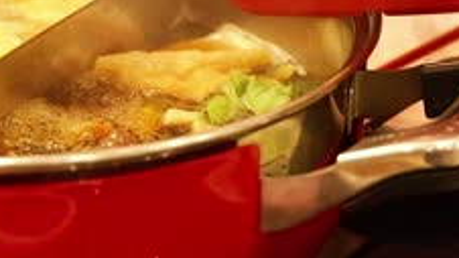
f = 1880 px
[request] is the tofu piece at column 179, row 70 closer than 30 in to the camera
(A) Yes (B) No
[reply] (B)
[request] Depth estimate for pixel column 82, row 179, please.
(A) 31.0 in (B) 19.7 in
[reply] (A)
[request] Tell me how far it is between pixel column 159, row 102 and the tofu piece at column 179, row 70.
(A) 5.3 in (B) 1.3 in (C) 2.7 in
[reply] (B)
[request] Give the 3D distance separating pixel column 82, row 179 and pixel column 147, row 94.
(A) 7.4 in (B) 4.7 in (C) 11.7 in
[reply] (A)
